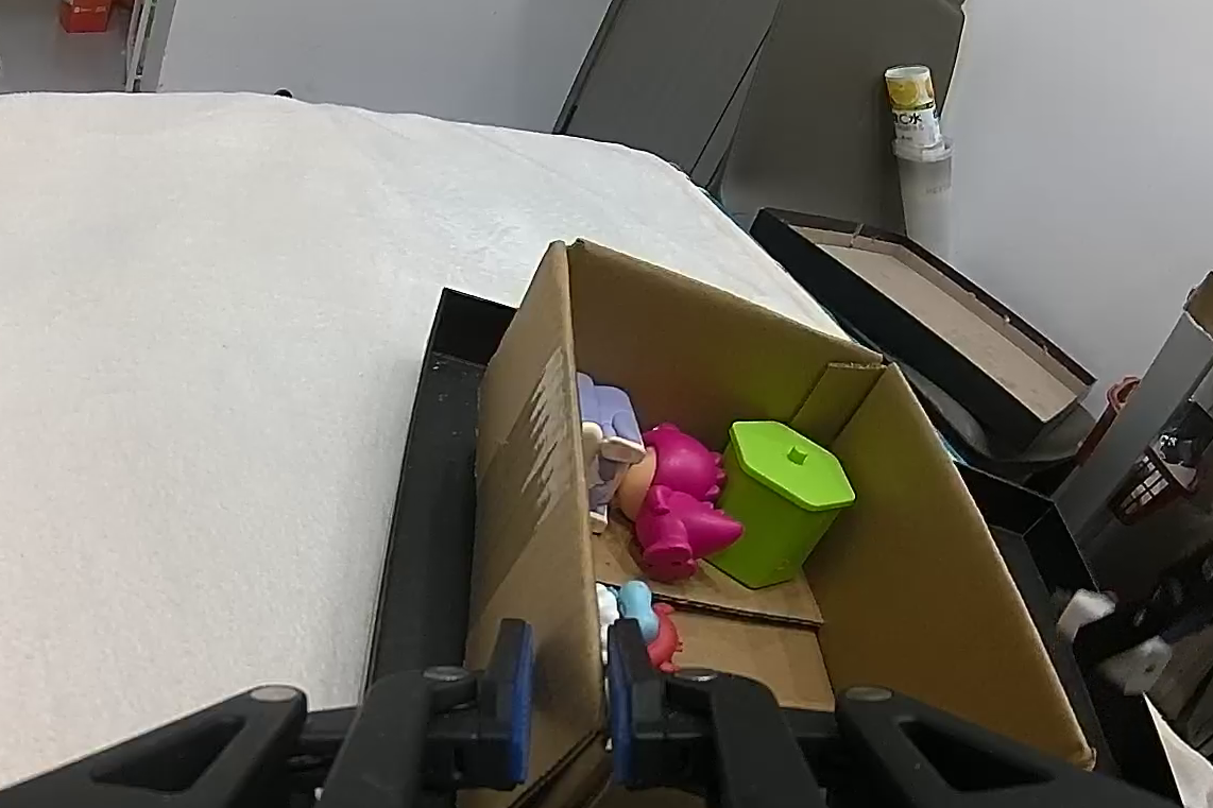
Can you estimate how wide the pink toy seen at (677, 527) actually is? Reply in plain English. A gripper closing on the pink toy seen at (677, 527) needs an opening of about 1.2 inches.
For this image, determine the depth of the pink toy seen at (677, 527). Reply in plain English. In camera coordinates, the pink toy seen at (677, 527) has a depth of 11.1 inches.
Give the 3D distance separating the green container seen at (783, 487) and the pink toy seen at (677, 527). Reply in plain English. The segment joining the green container seen at (783, 487) and the pink toy seen at (677, 527) has a length of 1.7 inches.
